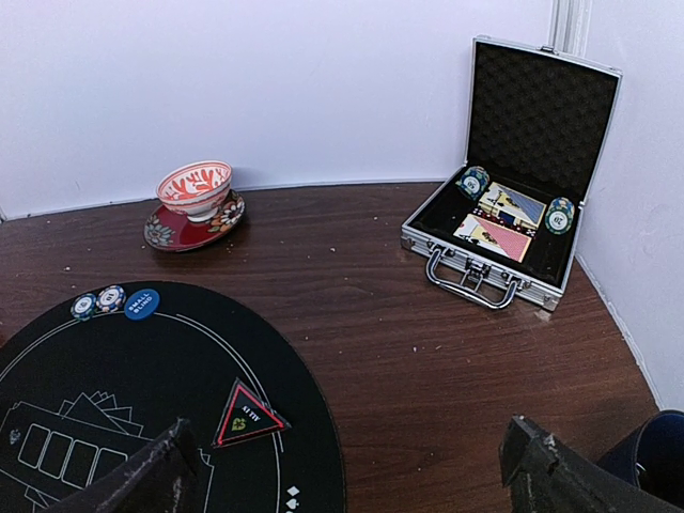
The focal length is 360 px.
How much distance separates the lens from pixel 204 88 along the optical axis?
49.2cm

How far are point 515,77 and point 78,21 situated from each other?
2.208 ft

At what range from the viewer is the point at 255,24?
43.8cm

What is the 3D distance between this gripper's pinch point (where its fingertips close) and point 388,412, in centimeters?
21.5

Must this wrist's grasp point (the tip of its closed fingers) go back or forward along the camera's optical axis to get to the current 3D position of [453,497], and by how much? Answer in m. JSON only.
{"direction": "forward", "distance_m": 0.135}

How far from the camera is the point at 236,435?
26.8cm

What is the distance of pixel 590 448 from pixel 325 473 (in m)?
0.23

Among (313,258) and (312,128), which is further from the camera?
(312,128)

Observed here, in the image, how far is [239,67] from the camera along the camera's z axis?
1.568 feet

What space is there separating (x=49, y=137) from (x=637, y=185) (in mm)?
958

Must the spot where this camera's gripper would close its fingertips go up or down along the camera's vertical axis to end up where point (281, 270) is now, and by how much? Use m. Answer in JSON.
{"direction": "up", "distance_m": 0.034}

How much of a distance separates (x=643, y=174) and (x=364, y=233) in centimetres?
37.9

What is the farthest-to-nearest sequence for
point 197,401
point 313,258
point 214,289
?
point 313,258 → point 214,289 → point 197,401

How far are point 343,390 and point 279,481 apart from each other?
9.9 centimetres

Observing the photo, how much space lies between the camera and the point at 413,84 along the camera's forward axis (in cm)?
50.6

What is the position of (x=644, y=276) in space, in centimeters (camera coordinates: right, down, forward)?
(37.8, 2.9, 35.2)

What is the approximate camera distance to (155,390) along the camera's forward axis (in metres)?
0.30

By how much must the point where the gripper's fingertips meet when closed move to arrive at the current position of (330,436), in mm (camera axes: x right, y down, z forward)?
(-15, 95, 179)

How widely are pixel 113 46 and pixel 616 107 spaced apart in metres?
0.74

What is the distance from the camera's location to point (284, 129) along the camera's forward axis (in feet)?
1.79

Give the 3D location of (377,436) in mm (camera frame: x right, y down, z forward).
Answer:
(25, 151, 273)

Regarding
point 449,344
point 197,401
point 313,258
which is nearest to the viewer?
point 197,401

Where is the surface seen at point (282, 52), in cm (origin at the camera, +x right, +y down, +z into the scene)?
(-9.4, -29.3, 46.9)

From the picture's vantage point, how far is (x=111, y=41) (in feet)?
1.38

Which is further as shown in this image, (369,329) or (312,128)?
(312,128)

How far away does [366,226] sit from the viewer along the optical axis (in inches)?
19.29

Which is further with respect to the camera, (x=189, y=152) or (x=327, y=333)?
(x=189, y=152)
